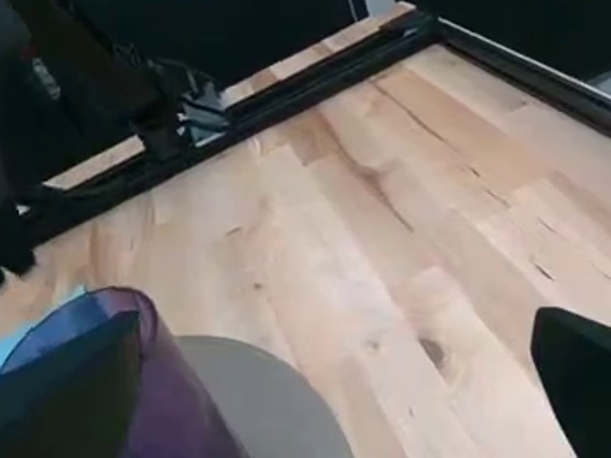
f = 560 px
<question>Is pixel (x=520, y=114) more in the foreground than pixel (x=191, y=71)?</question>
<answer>yes</answer>
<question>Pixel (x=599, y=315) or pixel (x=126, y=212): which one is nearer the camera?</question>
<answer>pixel (x=599, y=315)</answer>
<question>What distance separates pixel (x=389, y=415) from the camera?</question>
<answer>35.8 centimetres</answer>
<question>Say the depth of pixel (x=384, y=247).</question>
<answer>47.8 centimetres</answer>
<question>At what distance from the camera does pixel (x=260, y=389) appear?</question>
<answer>40.9 centimetres</answer>
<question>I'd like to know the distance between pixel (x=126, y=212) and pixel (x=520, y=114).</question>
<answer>46.2 centimetres</answer>
